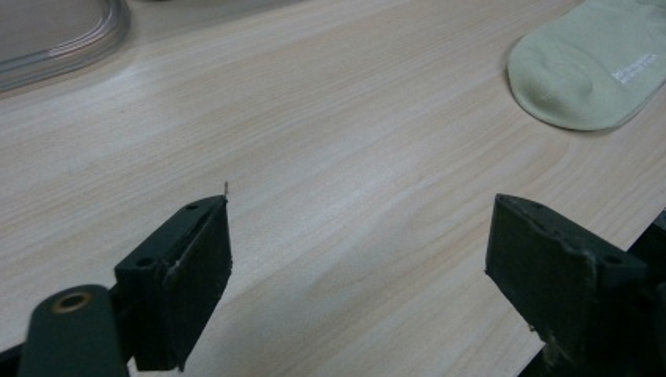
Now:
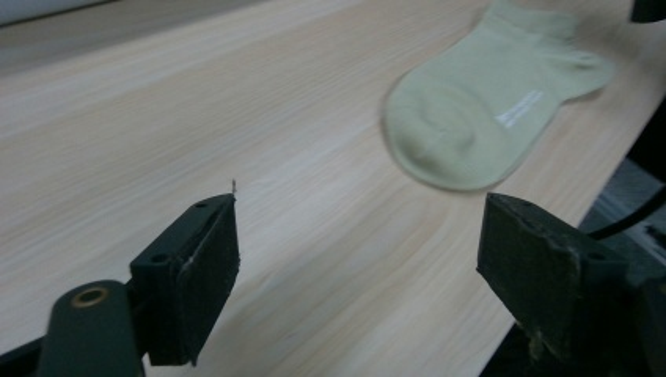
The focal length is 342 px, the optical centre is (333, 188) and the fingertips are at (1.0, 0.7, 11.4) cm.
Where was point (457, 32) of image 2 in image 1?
[568, 3]
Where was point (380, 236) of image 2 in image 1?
[511, 158]
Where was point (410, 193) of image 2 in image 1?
[534, 129]
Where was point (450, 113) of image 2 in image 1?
[566, 68]
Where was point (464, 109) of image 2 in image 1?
[579, 65]
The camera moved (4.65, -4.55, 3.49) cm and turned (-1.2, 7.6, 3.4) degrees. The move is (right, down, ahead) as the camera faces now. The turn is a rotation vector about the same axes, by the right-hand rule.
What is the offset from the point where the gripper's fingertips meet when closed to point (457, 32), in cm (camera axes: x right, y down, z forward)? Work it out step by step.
In image 1: (568, 3)
Lens distortion: small
Corrected for the turn = (568, 3) rotated by (1.2, -7.6, -3.4) degrees = (498, -4)
Disparity in x = 498 - 457 = 41 px
Pixels from centre = 498 - 333 = 165 px
Depth = (focal length · move right - pixels from centre · move ahead) / disparity = (342 · 4.65 - 165 · 3.49) / 41 = (1590.3 - 575.85) / 41 = 1014.45 / 41 = 24.7 cm
Right of the camera ≈ 9.0 cm
Down from the camera ≈ -11.4 cm
From the fingertips = (right, down, depth) - fingertips = (9.0, -11.4, 24.7) - (1.0, 0.7, 11.4) = (8.0, -12.1, 13.3) cm
Between the fingers? no
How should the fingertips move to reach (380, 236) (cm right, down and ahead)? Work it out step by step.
In image 1: (511, 158)
Lens distortion: small
Corrected for the turn = (511, 158) rotated by (1.2, -7.6, -3.4) degrees = (455, 144)
Disparity in y = 144 - 236 = -92 px
Pixels from centre = 144 - 188 = -44 px
Depth = (focal length · move down - pixels from centre · move ahead) / disparity = (342 · (-4.55) - (-44) · 3.49) / (-92) = (-1556.1 - (-153.56)) / (-92) = -1402.54 / (-92) = 15.2 cm
Right of the camera = (x - centre x) · depth / focal length = (380 - 333) · 15.2 / 342 = 2.1 cm
Down from the camera = (y - centre y) · depth / focal length = (236 - 188) · 15.2 / 342 = 2.1 cm
From the fingertips = (right, down, depth) - fingertips = (2.1, 2.1, 15.2) - (1.0, 0.7, 11.4) = (1.1, 1.4, 3.8) cm
Between the fingers? no
